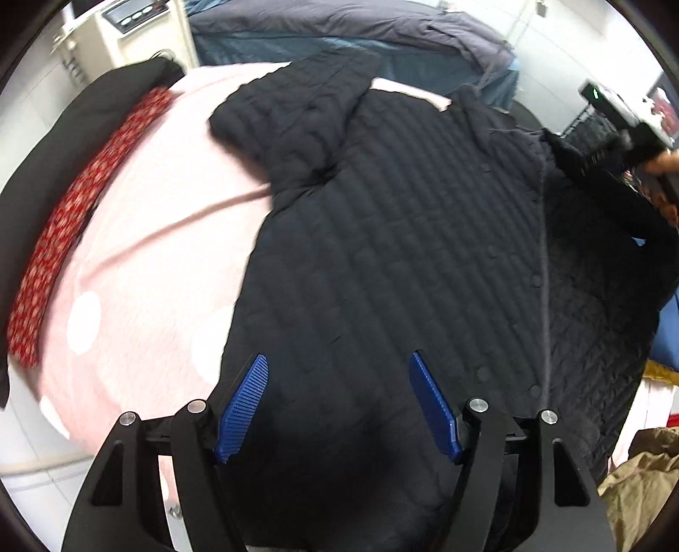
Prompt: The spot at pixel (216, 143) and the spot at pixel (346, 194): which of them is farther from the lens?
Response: the spot at pixel (216, 143)

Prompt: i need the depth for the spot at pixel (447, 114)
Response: approx. 30.1 centimetres

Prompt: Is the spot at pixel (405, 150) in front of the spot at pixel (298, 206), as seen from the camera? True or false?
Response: false

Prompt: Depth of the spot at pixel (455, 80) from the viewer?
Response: approx. 60.1 centimetres

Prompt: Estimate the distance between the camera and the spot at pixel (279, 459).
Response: approx. 15.7 centimetres

